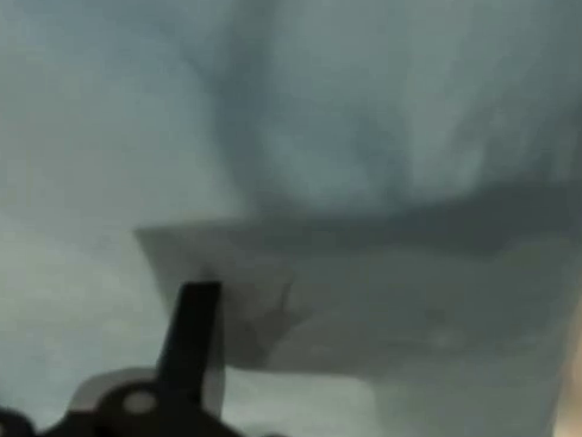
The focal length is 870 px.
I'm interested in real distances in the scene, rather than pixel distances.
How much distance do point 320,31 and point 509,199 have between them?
45mm

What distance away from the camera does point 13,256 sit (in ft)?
0.592

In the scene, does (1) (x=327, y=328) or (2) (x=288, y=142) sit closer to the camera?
(2) (x=288, y=142)

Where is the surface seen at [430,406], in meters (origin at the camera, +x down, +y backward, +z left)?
(0.039, -0.180, -0.029)

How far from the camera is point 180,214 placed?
0.160m

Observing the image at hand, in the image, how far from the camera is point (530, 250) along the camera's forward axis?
0.525 feet

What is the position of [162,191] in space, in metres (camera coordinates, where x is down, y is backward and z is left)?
(-0.005, -0.157, 0.023)

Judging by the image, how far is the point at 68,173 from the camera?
0.522ft

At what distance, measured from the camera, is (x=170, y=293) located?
0.574 feet

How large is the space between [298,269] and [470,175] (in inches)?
1.45

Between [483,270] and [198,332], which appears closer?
[198,332]

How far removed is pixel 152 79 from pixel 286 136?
2.4cm

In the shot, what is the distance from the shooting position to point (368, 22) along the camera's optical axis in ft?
0.461

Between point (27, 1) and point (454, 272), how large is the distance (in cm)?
8.8

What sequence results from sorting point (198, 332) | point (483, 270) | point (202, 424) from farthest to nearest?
point (483, 270) > point (198, 332) > point (202, 424)

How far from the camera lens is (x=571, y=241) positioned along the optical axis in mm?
160

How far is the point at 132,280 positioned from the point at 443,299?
6.1cm

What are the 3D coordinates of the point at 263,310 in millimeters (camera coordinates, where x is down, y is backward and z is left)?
(18, -172, 5)

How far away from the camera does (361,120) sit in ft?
0.480

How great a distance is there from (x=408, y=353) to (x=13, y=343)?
0.305 feet

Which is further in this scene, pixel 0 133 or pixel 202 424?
pixel 0 133

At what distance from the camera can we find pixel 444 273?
0.161 meters

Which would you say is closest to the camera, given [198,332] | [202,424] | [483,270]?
[202,424]
